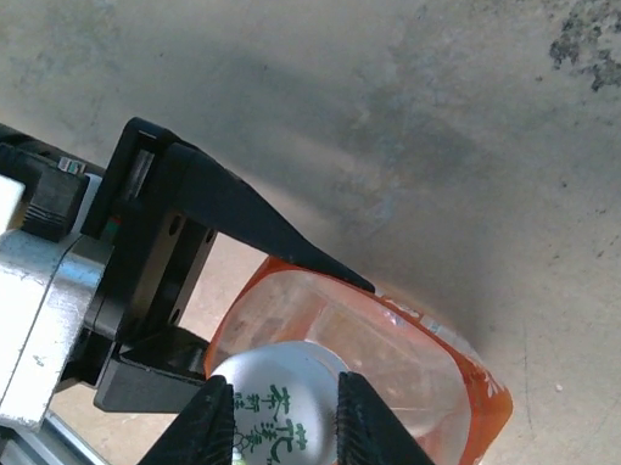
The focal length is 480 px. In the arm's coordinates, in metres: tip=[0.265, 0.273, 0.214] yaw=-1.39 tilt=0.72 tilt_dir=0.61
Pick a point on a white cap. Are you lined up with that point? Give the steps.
White cap: pixel (285, 382)
Spot straight below the gripper: (286, 399)
Error right in the picture ≈ 0.002 m
Error up in the picture ≈ 0.003 m
Picture right, in the arm's axes = (cos(yaw), sin(yaw)) = (cos(-1.39), sin(-1.39)) = (0.180, -0.984)
Picture up, in the arm's axes = (-sin(yaw), cos(yaw)) = (0.984, 0.180)
Move = error right × picture right + error up × picture up = 0.002 × (0.180, -0.984) + 0.003 × (0.984, 0.180) = (0.003, -0.001) m
Goal = tip + move = (0.265, 0.273) + (0.003, -0.001) = (0.268, 0.272) m
Distance to move = √(0.003² + (-0.001)²) = 0.003 m
Lined up (within 0.02 m)? 0.003 < 0.02, so yes
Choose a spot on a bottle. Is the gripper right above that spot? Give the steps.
Bottle: pixel (440, 388)
Spot straight below the gripper: (286, 399)
Error right in the picture ≈ 0.026 m
Error up in the picture ≈ -0.006 m (measured parallel to the ground, though from here the point appears above the landing spot)
Picture right, in the arm's axes = (cos(yaw), sin(yaw)) = (cos(-1.39), sin(-1.39)) = (0.180, -0.984)
Picture up, in the arm's axes = (-sin(yaw), cos(yaw)) = (0.984, 0.180)
Move = error right × picture right + error up × picture up = 0.026 × (0.180, -0.984) + (-0.006) × (0.984, 0.180) = (-0.001, -0.027) m
Goal = tip + move = (0.265, 0.273) + (-0.001, -0.027) = (0.264, 0.246) m
Distance to move = √((-0.001)² + (-0.027)²) = 0.027 m
Lined up (within 0.02 m)? 0.027 ≥ 0.02, so no
